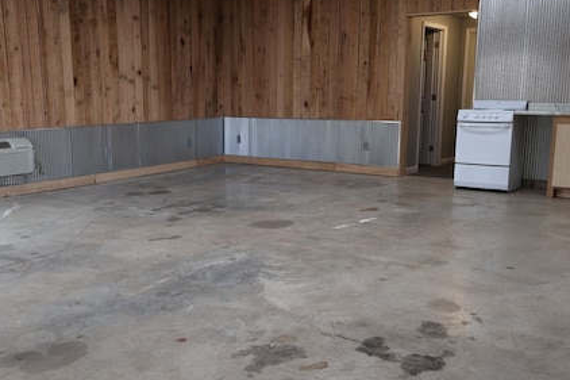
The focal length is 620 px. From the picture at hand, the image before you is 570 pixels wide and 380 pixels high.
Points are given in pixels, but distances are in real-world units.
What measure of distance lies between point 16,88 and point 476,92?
18.7 feet

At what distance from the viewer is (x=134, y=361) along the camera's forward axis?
2855 mm

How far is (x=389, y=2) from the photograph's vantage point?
8859 mm

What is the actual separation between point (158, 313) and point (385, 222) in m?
3.01

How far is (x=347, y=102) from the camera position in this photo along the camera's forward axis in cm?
942

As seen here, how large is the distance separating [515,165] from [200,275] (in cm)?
495

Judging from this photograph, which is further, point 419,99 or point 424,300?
point 419,99

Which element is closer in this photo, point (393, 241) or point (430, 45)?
point (393, 241)

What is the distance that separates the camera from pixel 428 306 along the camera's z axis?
3.67 m

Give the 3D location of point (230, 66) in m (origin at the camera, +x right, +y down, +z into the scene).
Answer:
(-0.92, -2.06, 10.45)

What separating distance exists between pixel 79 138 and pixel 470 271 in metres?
5.66

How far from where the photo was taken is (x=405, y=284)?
160 inches

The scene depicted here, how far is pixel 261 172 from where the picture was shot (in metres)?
9.48

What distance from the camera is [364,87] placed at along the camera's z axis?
9.23 meters

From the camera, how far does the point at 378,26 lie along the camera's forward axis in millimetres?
8994

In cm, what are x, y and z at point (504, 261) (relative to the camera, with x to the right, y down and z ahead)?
(160, 53, 467)

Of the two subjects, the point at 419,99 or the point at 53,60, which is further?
the point at 419,99

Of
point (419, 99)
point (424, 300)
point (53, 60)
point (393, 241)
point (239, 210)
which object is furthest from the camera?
point (419, 99)

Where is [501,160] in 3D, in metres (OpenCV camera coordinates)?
(2.53, -0.34, 7.52)

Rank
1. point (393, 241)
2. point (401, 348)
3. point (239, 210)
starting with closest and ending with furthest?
point (401, 348)
point (393, 241)
point (239, 210)

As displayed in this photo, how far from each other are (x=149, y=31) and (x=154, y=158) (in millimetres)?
1861

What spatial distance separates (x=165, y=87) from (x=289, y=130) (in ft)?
6.81

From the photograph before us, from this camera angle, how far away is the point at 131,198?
723 cm
